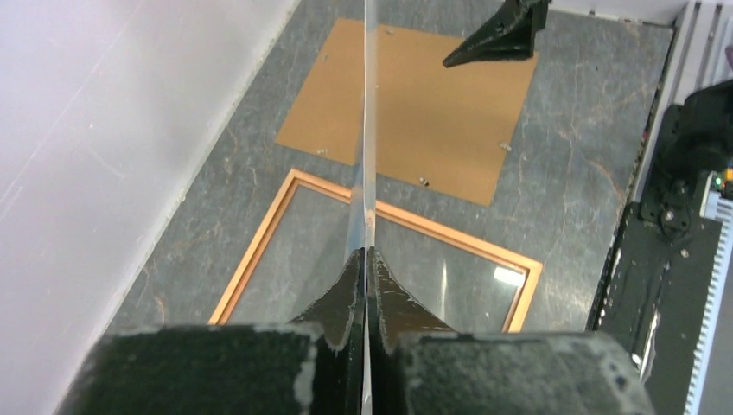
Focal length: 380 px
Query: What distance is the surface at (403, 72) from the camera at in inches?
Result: 27.6
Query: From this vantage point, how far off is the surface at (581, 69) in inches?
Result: 24.9
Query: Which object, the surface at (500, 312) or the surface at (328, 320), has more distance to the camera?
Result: surface at (500, 312)
